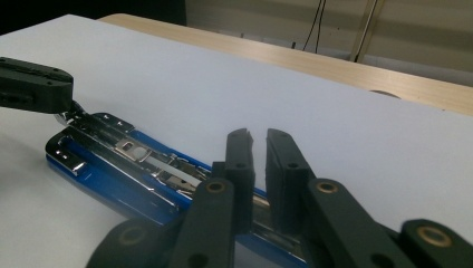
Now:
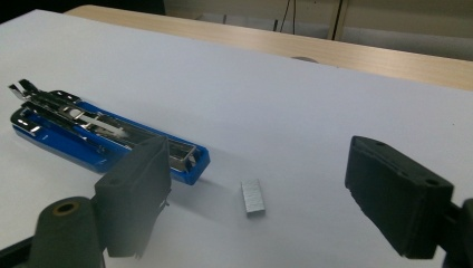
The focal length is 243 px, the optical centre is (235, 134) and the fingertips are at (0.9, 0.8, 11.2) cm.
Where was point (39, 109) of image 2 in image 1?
[87, 141]
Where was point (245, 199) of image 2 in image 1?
out of view
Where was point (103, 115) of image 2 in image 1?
[179, 159]
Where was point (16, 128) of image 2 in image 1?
[50, 161]
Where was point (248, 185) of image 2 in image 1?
out of view
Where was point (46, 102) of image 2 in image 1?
[95, 130]
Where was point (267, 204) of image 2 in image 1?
out of view
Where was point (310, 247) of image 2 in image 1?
out of view
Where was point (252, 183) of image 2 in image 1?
out of view
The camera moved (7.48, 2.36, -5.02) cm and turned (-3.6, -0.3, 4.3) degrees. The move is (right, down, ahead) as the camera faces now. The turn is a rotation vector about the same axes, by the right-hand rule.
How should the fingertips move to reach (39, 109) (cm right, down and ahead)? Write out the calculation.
In image 1: (87, 141)
Lens distortion: small
Without the rotation = (87, 141) rotated by (3.6, 0.3, -4.3) degrees = (89, 137)
Shift in x = 89 - 39 = 50 px
Pixels from centre = 89 - 235 = -146 px
Depth = (focal length * move right - pixels from centre * move ahead) / shift = (243 * 7.48 - (-146) * (-5.02)) / 50 = (1817.64 - 732.92) / 50 = 1084.72 / 50 = 21.7 cm
Right of the camera: about -17.7 cm
Down from the camera: about -2.2 cm
From the fingertips = (right, down, depth) - fingertips = (-17.7, -2.2, 21.7) - (0.9, 0.8, 11.2) = (-18.6, -3.0, 10.5) cm
Would the fingertips close on that exact spot? no
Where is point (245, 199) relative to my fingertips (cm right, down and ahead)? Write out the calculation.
In image 1: out of view, so can't triangulate
Depth by eye: about 16.3 cm
Right of the camera = (x - centre x) * depth / focal length = (245 - 235) * 16.3 / 243 = 0.7 cm
Down from the camera = (y - centre y) * depth / focal length = (199 - 134) * 16.3 / 243 = 4.4 cm
From the fingertips = (right, down, depth) - fingertips = (0.7, 4.4, 16.3) - (0.9, 0.8, 11.2) = (-0.2, 3.6, 5.1) cm
Would the fingertips close on that exact spot? no
